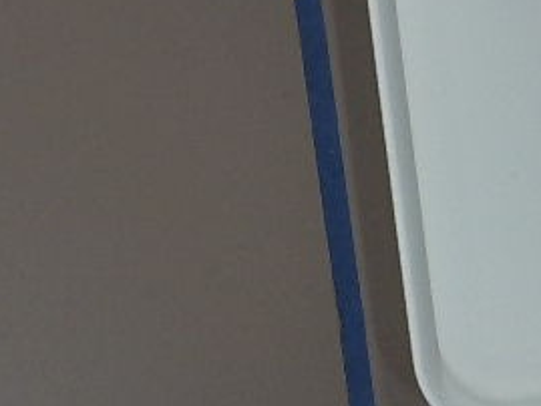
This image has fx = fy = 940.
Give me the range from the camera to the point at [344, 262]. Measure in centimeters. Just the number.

36.2

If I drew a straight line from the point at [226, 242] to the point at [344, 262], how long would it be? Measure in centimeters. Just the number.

4.6

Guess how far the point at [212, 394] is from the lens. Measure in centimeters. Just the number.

37.0

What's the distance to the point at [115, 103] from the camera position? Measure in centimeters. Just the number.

34.8

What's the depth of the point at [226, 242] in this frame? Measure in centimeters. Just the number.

35.9

